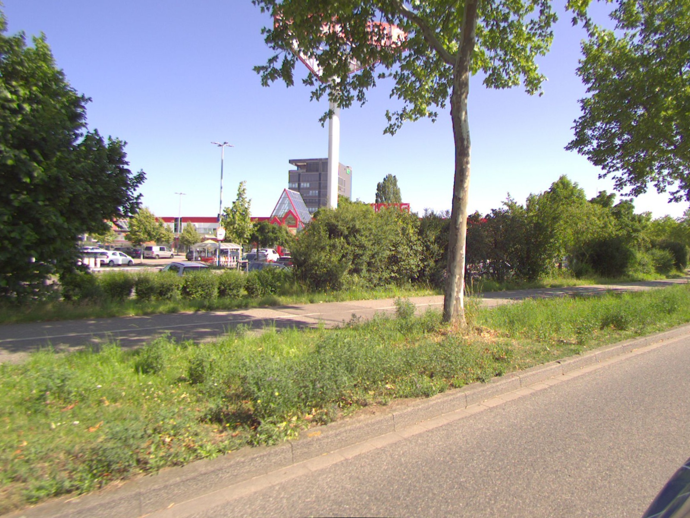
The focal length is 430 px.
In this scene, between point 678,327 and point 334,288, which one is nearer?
point 678,327

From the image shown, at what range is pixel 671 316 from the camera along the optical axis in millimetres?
9143

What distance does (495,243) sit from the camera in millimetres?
23173

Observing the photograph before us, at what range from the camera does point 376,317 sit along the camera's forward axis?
8.63 metres

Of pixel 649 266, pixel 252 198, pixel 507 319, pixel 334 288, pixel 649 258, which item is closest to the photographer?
pixel 507 319

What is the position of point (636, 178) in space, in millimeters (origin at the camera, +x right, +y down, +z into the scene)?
(12068, -3199, 17482)

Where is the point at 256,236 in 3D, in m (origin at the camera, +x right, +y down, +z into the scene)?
(-8.32, -2.00, 40.47)

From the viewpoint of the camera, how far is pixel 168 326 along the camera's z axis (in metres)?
8.13

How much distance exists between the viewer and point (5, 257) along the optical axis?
8270 millimetres

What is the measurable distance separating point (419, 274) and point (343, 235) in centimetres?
456

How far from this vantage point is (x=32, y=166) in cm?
886

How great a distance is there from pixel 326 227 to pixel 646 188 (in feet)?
45.1

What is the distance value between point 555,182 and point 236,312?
41.5m

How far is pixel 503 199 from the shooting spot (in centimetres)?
2459

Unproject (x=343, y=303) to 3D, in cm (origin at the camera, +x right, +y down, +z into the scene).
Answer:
(-5, 123, 1225)

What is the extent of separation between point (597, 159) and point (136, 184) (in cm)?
1758

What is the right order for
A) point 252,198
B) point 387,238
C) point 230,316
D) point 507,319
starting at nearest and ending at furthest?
point 507,319 < point 230,316 < point 387,238 < point 252,198

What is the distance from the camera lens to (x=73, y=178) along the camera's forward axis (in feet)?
29.7

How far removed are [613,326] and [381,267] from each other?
26.8ft

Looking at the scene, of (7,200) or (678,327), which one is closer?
(678,327)

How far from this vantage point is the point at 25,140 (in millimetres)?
9250

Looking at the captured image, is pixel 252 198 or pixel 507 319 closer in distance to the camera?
pixel 507 319

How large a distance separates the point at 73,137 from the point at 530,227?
19.8 meters
